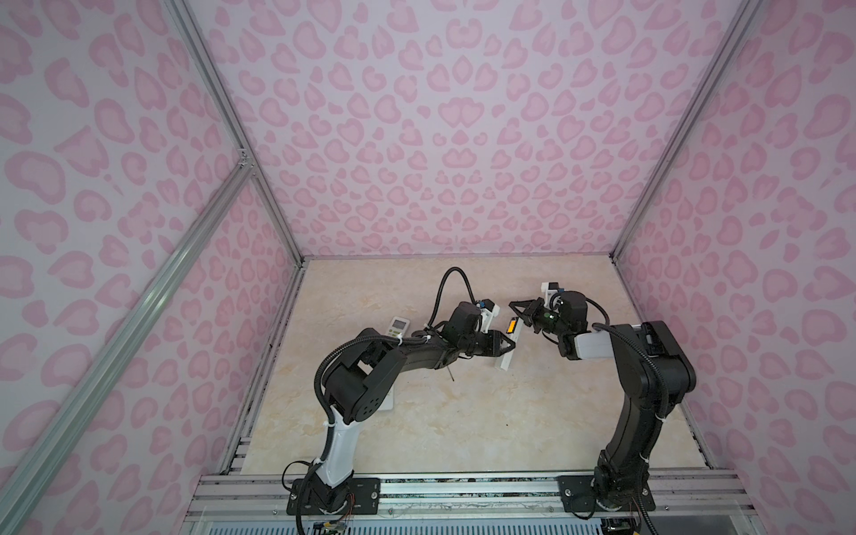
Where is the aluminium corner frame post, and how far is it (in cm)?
(187, 28), 70.4 cm
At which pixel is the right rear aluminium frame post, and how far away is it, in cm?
(736, 30), 72.7 cm
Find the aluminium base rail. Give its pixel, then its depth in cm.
(714, 493), 76.4 cm
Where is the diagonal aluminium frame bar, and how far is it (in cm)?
(107, 359), 53.5 cm
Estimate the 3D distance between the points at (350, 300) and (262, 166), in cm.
47.5
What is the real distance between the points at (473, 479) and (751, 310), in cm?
73.9
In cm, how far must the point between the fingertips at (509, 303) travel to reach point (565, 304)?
19.8
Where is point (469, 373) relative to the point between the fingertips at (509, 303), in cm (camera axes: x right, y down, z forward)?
-12.1, 19.2, -4.8
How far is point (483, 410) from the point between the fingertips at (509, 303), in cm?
30.9
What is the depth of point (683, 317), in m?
0.95
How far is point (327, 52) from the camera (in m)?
0.78
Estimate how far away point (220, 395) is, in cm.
85.0
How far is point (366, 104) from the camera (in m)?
0.87
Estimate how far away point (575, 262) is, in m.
1.22
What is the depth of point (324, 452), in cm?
60.1
